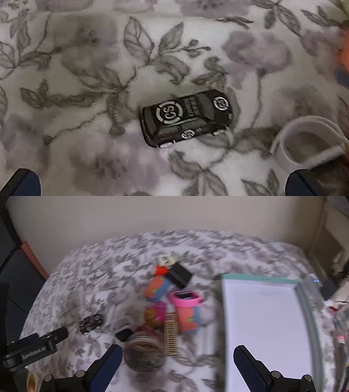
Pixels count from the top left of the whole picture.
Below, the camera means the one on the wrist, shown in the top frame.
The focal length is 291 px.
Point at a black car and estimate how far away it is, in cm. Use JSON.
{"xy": [186, 119], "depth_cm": 20.7}
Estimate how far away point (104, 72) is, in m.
0.256
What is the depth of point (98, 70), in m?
0.257
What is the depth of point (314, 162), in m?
0.184
